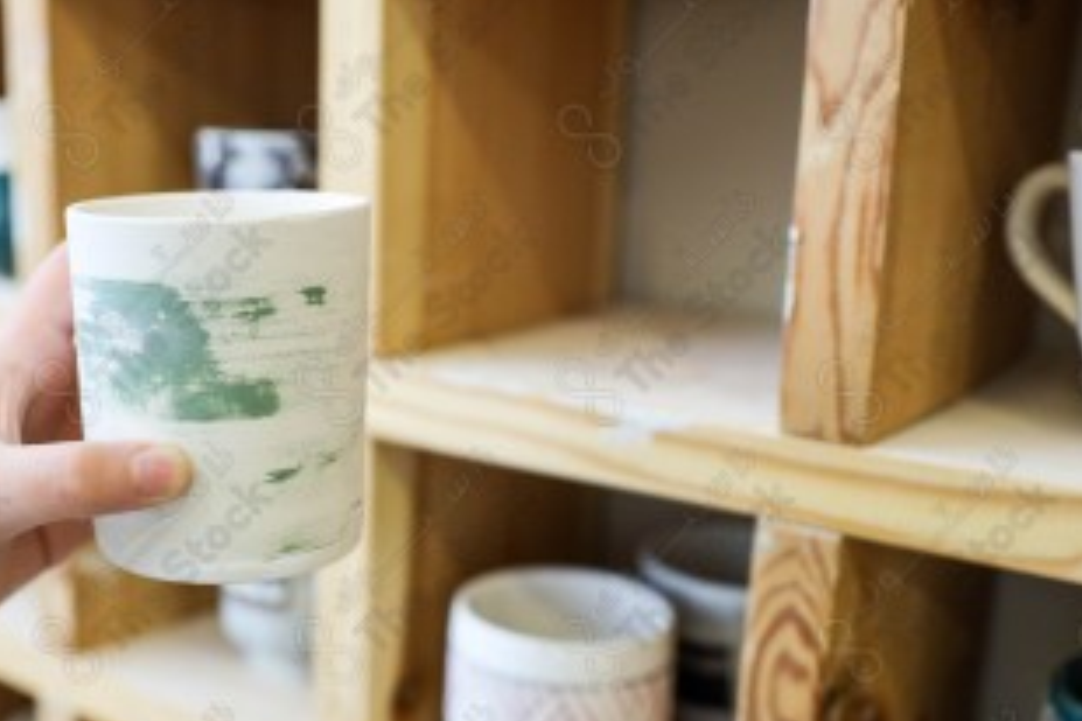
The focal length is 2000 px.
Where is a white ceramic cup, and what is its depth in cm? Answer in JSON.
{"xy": [229, 372], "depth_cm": 50.9}
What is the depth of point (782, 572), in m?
0.55
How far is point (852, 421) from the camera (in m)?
0.53
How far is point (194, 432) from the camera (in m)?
0.52
